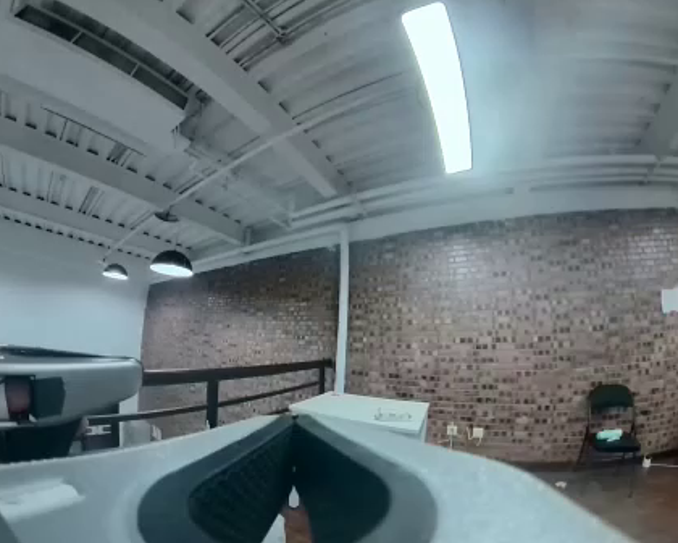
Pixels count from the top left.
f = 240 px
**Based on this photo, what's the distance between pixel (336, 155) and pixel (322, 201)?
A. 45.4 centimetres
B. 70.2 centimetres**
B

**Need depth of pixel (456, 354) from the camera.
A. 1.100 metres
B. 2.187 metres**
B

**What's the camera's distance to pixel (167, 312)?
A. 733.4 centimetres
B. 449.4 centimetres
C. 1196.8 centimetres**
B

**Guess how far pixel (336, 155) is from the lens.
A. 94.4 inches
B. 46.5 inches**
A

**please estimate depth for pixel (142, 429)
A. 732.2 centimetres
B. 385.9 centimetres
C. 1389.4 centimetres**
B

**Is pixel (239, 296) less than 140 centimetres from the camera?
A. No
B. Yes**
A

